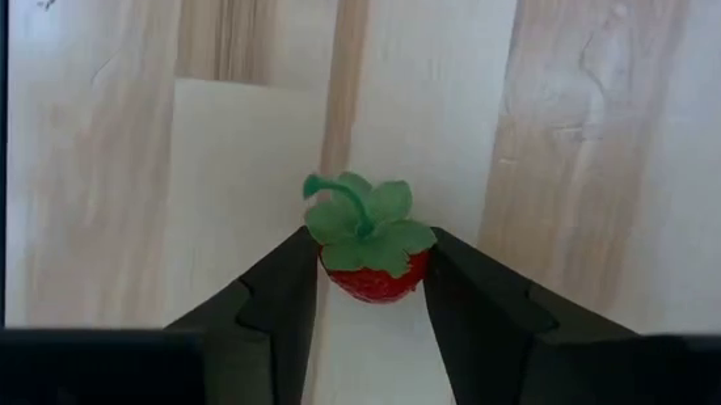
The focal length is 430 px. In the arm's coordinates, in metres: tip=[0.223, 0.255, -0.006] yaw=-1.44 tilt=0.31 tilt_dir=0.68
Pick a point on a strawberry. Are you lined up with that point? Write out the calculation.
Strawberry: at (369, 256)
Going straight down, the gripper lands at: (371, 244)
Error right in the picture ≈ 0.000 m
Error up in the picture ≈ 0.000 m
Picture right, in the arm's axes = (cos(yaw), sin(yaw)) = (cos(-1.44), sin(-1.44)) = (0.130, -0.991)
Picture up, in the arm's axes = (-sin(yaw), cos(yaw)) = (0.991, 0.130)
Move = error right · picture right + error up · picture up = 0.000 · (0.130, -0.991) + 0.000 · (0.991, 0.130) = (0.000, 0.000) m
New position = tip + move = (0.223, 0.255) + (0.000, 0.000) = (0.223, 0.255) m
Length of the move = √(0.000² + 0.000²) = 0.000 m
Lined up (within 0.02 m)? 0.000 < 0.02, so yes
